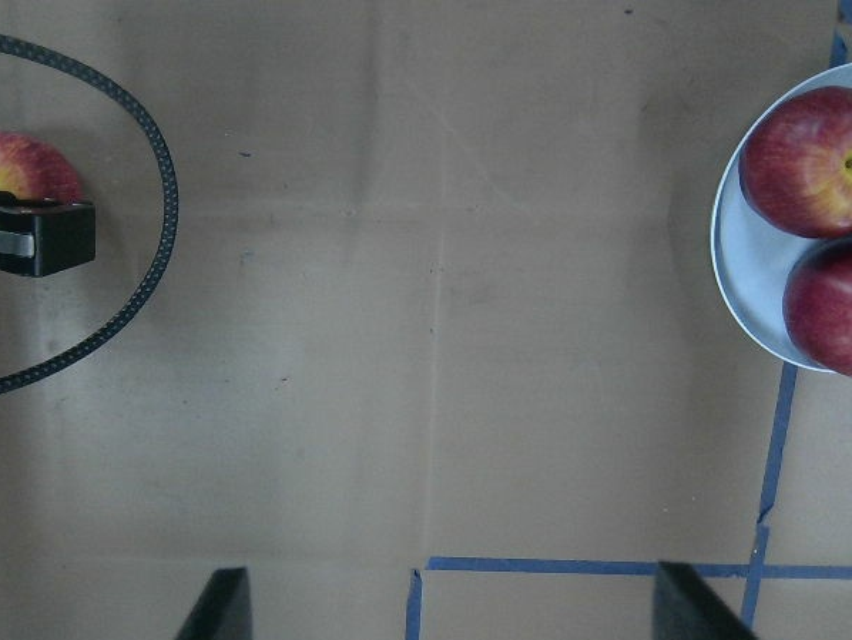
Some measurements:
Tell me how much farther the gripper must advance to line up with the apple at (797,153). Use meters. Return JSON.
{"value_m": 0.192}
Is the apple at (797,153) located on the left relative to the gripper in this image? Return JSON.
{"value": false}
